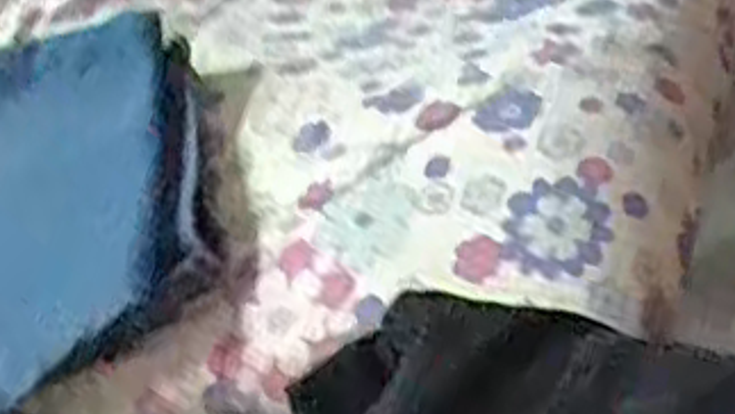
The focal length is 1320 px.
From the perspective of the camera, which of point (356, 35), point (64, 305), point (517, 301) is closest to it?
point (517, 301)

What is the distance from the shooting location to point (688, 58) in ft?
2.455

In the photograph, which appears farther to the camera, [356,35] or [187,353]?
[356,35]

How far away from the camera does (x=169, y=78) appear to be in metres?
0.734

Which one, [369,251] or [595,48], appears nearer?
[369,251]

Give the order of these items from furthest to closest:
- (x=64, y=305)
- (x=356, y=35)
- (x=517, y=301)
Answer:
(x=356, y=35)
(x=64, y=305)
(x=517, y=301)

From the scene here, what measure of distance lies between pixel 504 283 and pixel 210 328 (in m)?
0.150

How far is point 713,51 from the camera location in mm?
771

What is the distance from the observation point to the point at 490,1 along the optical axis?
80.8cm

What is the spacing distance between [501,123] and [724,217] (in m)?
0.175

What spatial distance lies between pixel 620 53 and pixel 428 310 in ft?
0.666

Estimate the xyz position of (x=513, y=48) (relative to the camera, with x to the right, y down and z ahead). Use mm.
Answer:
(80, -87, 732)

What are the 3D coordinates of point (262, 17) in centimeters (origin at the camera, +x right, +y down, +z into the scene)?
(-6.7, -12.2, 85.7)

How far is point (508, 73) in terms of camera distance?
2.300ft

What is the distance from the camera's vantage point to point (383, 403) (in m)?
0.562

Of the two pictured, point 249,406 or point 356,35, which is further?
point 356,35

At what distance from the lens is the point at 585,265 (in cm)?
61.7

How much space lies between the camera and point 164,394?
2.199 ft

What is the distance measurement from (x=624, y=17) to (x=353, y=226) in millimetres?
208

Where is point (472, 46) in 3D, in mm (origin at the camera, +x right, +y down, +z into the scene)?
(59, -90, 745)

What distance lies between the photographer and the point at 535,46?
728mm

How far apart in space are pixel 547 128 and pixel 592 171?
0.116ft

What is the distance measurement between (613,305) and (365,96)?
187 millimetres
